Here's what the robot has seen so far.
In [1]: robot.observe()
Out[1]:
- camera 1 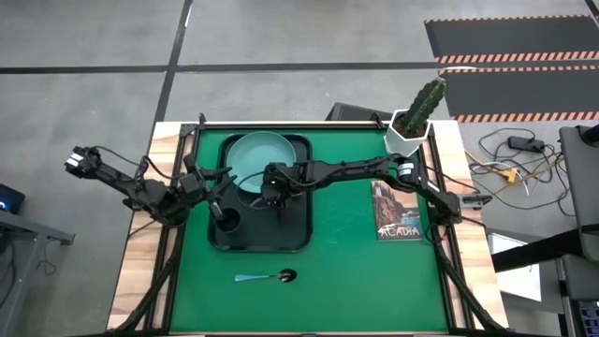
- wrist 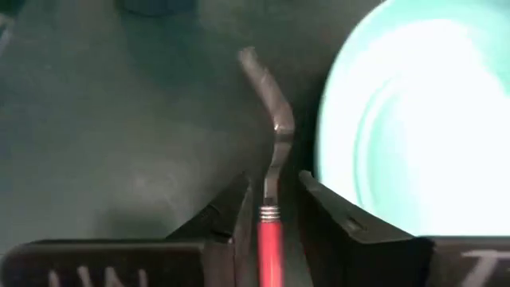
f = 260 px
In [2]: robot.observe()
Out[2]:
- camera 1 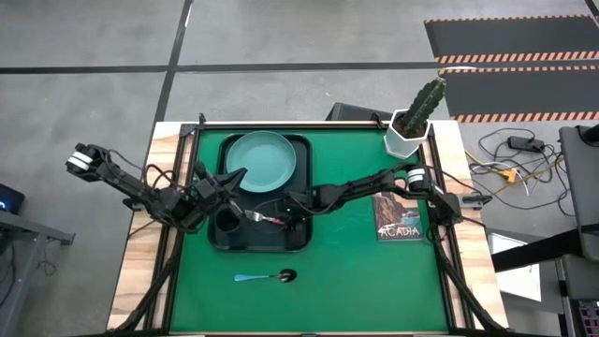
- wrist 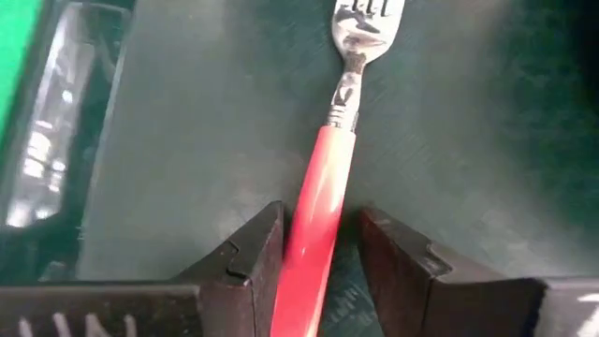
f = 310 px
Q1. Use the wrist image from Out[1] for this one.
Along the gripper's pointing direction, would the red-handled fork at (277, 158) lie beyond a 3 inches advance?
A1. no

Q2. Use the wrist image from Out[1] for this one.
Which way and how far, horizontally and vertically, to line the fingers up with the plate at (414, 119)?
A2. right 3.7 inches, up 0.4 inches

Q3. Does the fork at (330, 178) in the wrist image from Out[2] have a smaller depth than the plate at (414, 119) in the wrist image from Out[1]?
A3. yes

